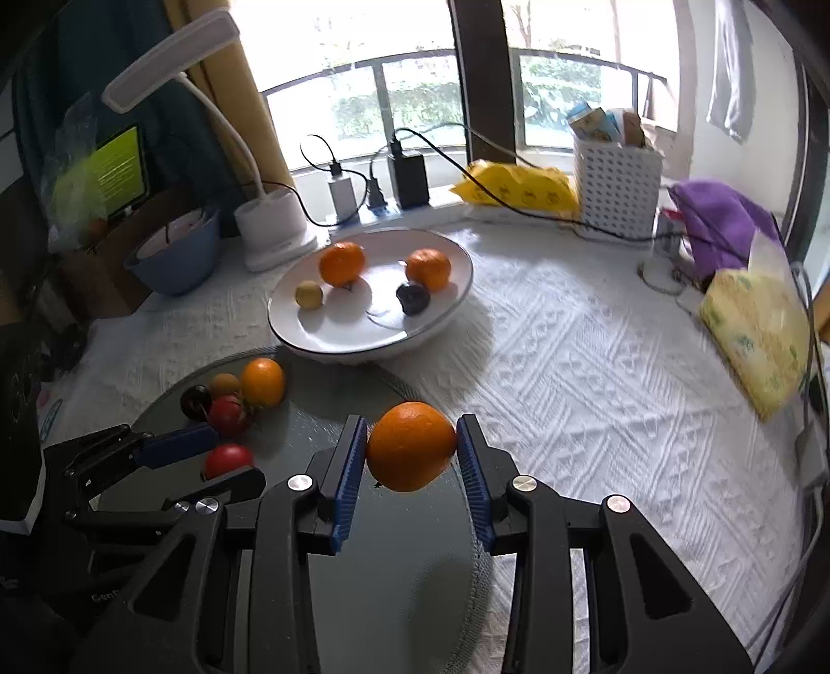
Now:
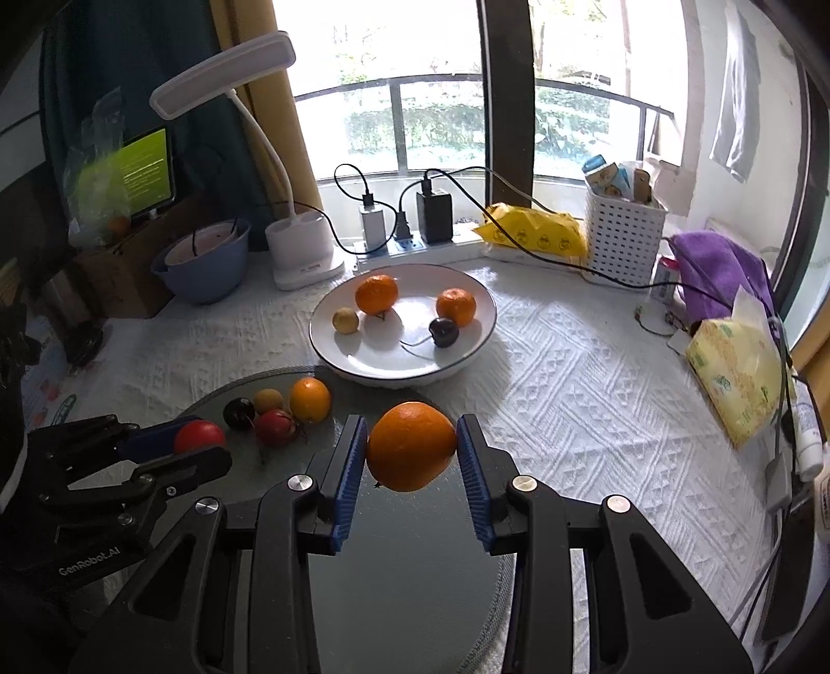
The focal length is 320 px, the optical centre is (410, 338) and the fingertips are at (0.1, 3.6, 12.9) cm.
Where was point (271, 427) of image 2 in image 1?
[221, 415]
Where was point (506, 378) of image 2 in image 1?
[487, 346]
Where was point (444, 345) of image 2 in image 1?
[414, 311]
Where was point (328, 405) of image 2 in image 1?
[282, 387]
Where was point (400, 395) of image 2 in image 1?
[362, 371]
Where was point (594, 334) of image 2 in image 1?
[591, 293]
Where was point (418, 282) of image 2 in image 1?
[390, 248]
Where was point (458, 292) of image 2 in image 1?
[429, 253]
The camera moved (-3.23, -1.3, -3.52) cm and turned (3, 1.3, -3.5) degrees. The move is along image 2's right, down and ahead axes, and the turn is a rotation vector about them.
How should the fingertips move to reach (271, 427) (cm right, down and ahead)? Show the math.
Match in image 1: (221, 415)
Lens distortion: too large to triangulate
Depth: about 21.1 cm
Right of the camera: about -10.1 cm
Down from the camera: about 6.5 cm
From the fingertips = (right, down, depth) - fingertips = (-10.1, 6.5, 21.1) - (0.1, 3.6, 12.9) = (-10.2, 2.9, 8.2) cm
Between the fingers? no
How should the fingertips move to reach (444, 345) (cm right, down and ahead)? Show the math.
Match in image 1: (414, 311)
Lens distortion: small
Without the rotation = (414, 311) rotated by (-3, -1.3, 3.5) degrees = (408, 328)
Shift in x = 408 - 444 = -36 px
Pixels from centre = 408 - 410 = -2 px
Depth = (focal length * move right - pixels from centre * move ahead) / shift = (320 * (-3.23) - (-2) * (-3.52)) / (-36) = (-1033.6 - 7.04) / (-36) = -1040.64 / (-36) = 28.9 cm
Right of the camera = (x - centre x) * depth / focal length = (444 - 410) * 28.9 / 320 = 3.1 cm
Down from the camera = (y - centre y) * depth / focal length = (345 - 338) * 28.9 / 320 = 0.6 cm
From the fingertips = (right, down, depth) - fingertips = (3.1, 0.6, 28.9) - (0.1, 3.6, 12.9) = (3.0, -3.0, 16.0) cm
Between the fingers? no
